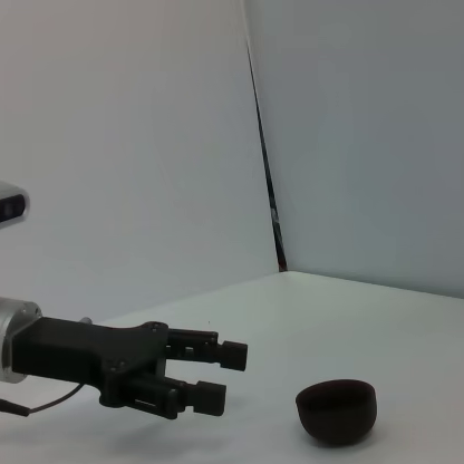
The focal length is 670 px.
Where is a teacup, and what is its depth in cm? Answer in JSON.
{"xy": [336, 412], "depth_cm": 41.4}
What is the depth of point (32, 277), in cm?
81.9
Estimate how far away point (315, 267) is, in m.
0.94
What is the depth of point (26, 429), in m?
0.54
